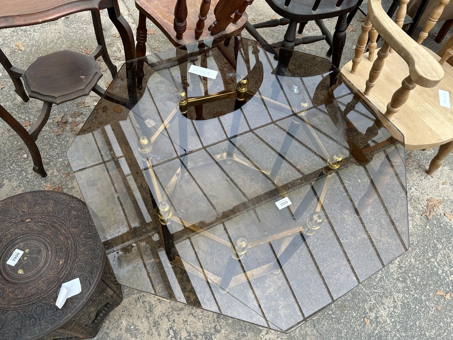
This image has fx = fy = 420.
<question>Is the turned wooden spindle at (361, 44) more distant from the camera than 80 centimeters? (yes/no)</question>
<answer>yes</answer>
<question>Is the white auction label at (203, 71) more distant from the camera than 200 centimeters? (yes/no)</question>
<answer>no</answer>
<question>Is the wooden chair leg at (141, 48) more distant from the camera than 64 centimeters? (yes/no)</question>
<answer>yes</answer>
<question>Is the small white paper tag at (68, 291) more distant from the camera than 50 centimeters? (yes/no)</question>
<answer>yes</answer>
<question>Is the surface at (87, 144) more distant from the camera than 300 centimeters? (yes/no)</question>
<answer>no</answer>
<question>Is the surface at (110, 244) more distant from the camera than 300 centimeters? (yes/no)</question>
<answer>no</answer>
